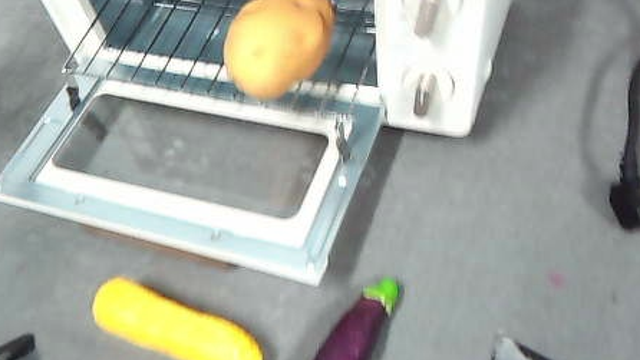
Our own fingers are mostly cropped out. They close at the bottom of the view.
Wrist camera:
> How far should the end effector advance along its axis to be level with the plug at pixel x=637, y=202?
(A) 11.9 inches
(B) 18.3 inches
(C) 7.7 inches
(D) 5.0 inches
A
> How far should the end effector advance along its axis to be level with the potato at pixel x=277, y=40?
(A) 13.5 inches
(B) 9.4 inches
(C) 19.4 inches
A
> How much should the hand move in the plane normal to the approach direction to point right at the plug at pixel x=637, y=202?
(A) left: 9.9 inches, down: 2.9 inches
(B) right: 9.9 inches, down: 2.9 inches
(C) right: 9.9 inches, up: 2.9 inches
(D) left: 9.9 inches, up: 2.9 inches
B
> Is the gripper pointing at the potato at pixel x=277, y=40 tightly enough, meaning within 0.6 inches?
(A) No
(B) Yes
A
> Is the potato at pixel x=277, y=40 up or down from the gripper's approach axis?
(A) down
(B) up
B
